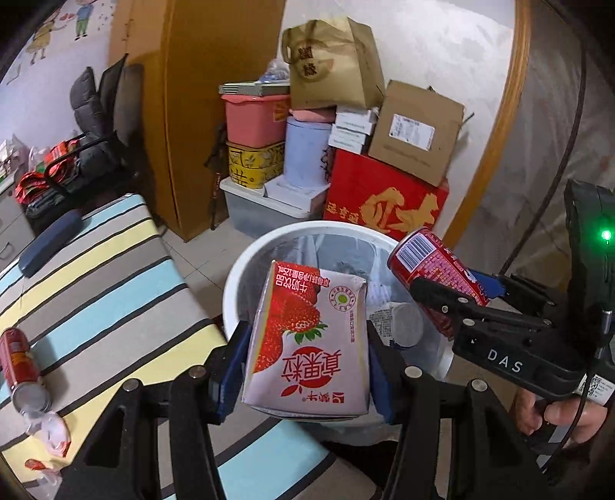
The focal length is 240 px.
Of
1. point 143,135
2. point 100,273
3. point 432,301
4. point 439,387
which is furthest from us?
point 143,135

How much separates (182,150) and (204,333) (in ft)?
2.543

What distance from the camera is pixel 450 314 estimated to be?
12.3 centimetres

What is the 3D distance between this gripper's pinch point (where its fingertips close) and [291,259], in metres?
0.179

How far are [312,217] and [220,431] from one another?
30.98 inches

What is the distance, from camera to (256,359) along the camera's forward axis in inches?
3.27

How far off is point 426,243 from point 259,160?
78.4 centimetres

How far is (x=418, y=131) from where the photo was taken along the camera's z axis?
523mm

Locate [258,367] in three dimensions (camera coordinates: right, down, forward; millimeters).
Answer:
(-17, 38, 81)

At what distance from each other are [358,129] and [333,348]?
70.3 cm

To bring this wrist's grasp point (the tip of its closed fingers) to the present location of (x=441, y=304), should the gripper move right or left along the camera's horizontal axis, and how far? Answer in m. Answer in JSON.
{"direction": "right", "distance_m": 0.087}

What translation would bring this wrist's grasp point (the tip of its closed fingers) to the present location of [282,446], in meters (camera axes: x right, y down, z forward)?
(-0.015, 0.093, 0.000)

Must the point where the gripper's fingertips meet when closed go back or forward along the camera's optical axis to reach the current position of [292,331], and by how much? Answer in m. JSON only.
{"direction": "back", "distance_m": 0.037}

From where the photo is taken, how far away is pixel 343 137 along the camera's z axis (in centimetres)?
66.2

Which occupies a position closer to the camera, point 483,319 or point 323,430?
point 483,319

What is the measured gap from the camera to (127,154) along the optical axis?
0.610 meters

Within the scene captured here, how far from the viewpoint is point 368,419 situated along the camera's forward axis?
13.9cm

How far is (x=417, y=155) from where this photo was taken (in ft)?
1.849

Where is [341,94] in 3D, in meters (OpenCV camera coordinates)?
(0.106, -0.487, 0.539)

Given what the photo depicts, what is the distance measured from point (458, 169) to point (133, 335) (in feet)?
3.079

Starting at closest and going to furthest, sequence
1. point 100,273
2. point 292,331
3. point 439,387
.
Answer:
1. point 439,387
2. point 292,331
3. point 100,273

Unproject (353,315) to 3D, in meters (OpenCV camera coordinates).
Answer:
(0.022, 0.023, 0.103)

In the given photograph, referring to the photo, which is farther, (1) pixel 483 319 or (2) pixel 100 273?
(2) pixel 100 273

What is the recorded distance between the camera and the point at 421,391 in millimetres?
61

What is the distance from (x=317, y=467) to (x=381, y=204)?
2.460ft

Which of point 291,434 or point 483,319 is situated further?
point 291,434

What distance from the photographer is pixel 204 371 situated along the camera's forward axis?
0.072 meters
